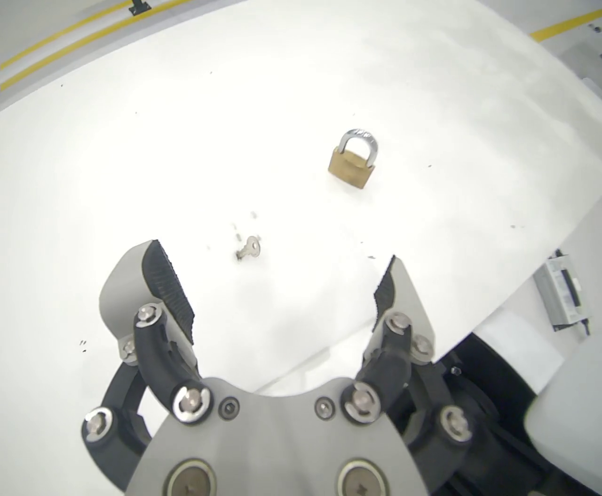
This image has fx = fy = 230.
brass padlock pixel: (354,162)
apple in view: nope
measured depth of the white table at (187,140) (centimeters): 26.9
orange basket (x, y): not in view
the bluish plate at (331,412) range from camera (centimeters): can't see any bluish plate
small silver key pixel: (249,249)
